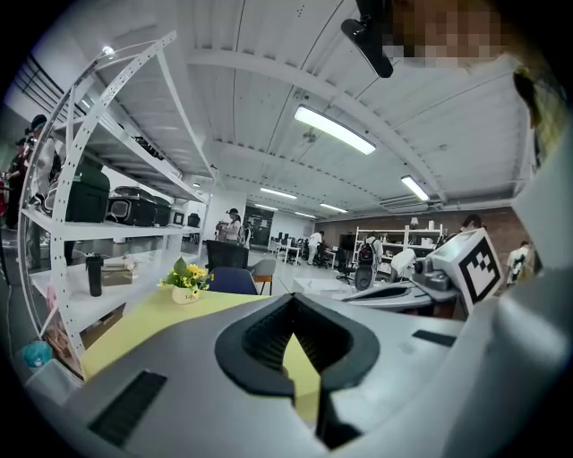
Operator: Does pixel (404, 163) appear deeper in the image than the little white pot located at (186, 294)? Yes or no?
Robot: Yes.
Operator: For this image, determine the depth of pixel (257, 201). Use metres. Just the number.
Robot: 5.16
Operator: How far from the camera would you say pixel (165, 194) is? Use metres. Just the number.
Robot: 1.58
Operator: how far pixel (260, 111) from the little white pot located at (186, 294)
Use metres. Just the number.
Robot: 2.43
Operator: Is it pixel (393, 207) or pixel (294, 160) that's closer to the camera?
Robot: pixel (294, 160)
Operator: Is pixel (288, 263) or is pixel (260, 111) the farther one from the camera?
Robot: pixel (288, 263)
Operator: So how far is pixel (294, 160) from pixel (165, 194)? Use metres. Just the number.
Robot: 2.69
